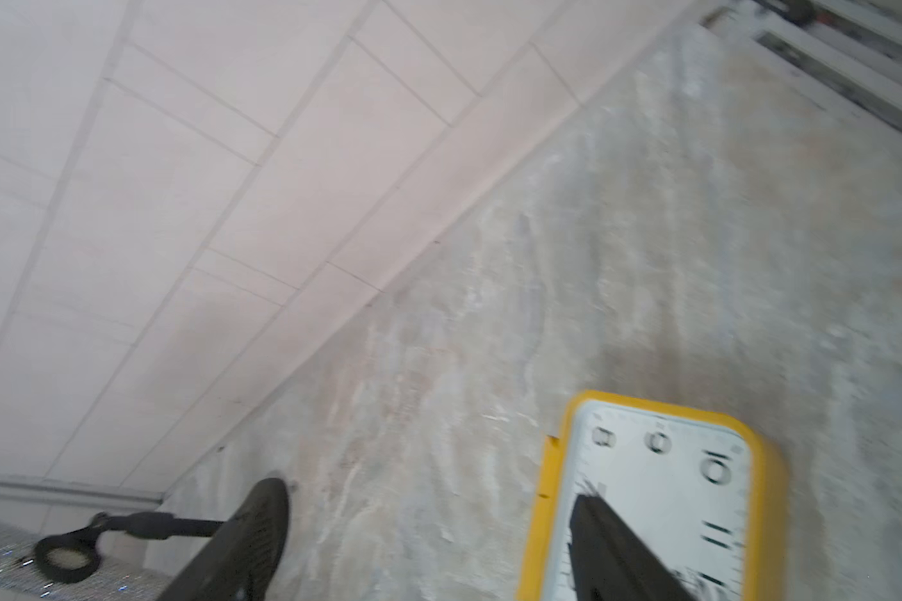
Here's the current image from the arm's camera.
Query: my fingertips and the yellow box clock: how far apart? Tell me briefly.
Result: About 6.8 inches.
